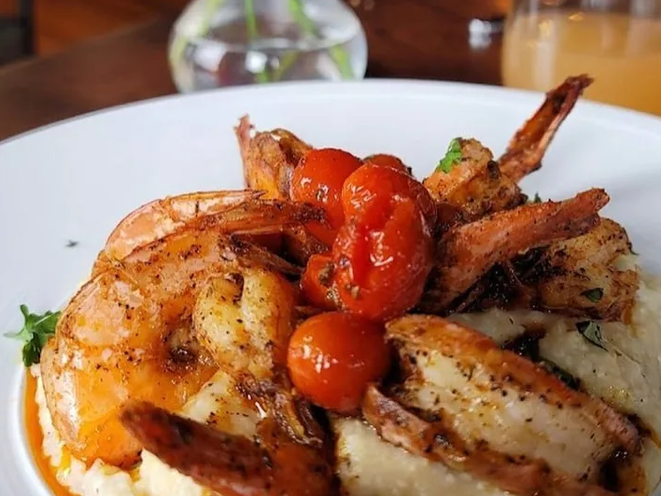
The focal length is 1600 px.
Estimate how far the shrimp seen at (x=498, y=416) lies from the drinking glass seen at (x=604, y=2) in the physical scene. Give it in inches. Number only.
10.1
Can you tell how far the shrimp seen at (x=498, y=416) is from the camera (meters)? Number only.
0.460
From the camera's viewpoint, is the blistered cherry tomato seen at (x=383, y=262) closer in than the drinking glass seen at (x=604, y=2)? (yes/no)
yes
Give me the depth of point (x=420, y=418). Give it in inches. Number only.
18.2
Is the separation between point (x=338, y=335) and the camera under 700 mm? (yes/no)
yes
